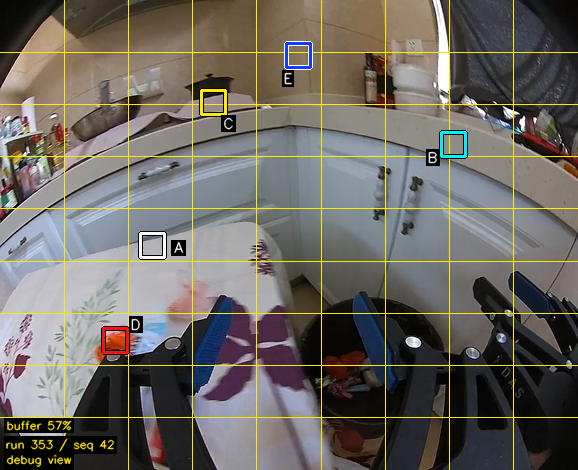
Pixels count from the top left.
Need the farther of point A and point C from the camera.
Point C
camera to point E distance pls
59.6 centimeters
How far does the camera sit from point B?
23.2 centimeters
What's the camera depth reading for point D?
13.8 centimeters
